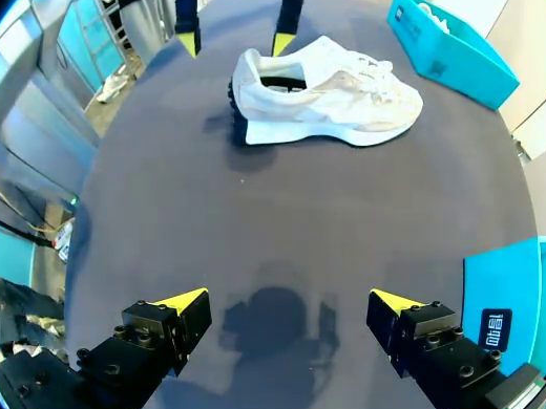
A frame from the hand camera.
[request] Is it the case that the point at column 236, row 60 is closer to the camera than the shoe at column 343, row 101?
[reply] Nope.
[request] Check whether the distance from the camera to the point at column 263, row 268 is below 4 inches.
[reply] Nope.
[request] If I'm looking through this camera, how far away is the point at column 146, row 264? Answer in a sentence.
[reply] The distance between the lens and the point at column 146, row 264 is 9.9 inches.
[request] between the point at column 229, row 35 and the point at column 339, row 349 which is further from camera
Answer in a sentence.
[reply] Of the point at column 229, row 35 and the point at column 339, row 349, the one farther from the camera is the point at column 229, row 35.
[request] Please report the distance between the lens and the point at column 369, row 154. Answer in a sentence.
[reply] The camera is separated from the point at column 369, row 154 by 11.4 inches.
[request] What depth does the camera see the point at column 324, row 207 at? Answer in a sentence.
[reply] The camera's distance to the point at column 324, row 207 comes out to 10.5 inches.
